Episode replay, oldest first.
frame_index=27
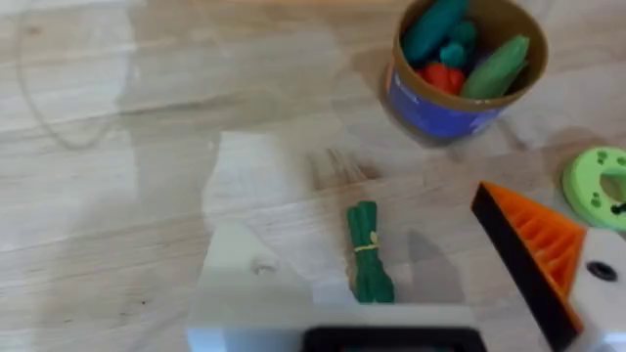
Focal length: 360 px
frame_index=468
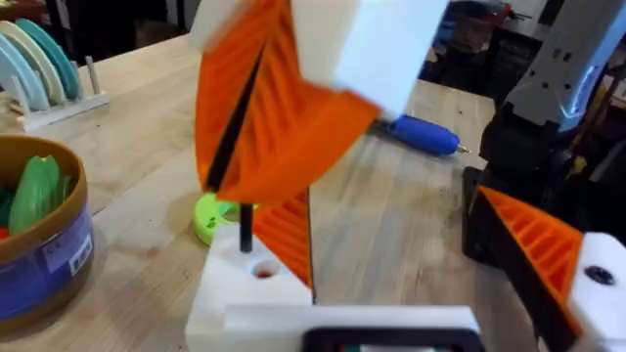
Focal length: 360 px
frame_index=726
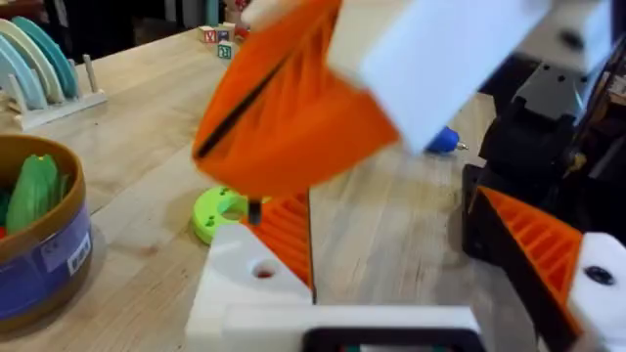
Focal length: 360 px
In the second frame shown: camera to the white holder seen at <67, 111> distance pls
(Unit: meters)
It's 0.512 meters away.
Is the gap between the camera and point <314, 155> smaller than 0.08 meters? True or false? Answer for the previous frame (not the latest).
False
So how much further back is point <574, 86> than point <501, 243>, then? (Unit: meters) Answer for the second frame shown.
0.232 meters behind.
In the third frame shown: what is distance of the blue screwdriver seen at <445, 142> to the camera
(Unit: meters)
Estimated at 0.572 meters.
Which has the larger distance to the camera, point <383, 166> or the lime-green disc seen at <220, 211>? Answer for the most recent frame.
Looks like point <383, 166>.
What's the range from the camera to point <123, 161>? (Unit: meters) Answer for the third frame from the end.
About 0.380 meters.
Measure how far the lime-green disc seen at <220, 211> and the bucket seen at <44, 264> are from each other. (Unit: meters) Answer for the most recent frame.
Close to 0.173 meters.
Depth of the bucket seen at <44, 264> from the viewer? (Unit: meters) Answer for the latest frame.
0.243 meters, roughly.
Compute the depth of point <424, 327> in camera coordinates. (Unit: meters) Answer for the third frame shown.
0.064 meters from the camera.
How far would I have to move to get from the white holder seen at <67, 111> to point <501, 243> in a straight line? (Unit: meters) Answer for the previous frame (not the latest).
They're about 0.584 meters apart.
